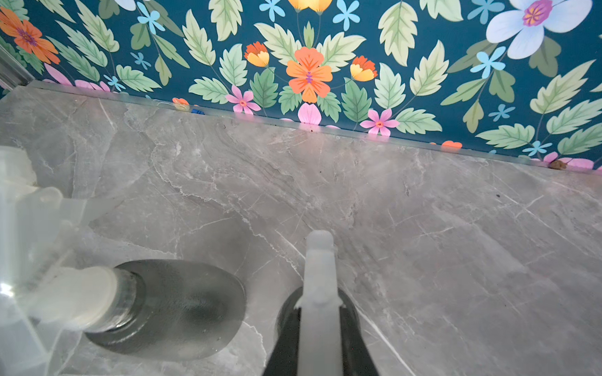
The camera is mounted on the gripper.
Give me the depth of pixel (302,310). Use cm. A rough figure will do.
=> Around 9 centimeters
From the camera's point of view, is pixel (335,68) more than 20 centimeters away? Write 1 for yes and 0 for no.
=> 1
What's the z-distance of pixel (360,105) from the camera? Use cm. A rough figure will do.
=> Around 37 centimeters
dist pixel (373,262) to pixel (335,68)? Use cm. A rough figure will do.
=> Around 26 centimeters
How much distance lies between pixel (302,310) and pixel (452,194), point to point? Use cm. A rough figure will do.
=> Around 34 centimeters
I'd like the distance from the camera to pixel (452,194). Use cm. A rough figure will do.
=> Around 33 centimeters
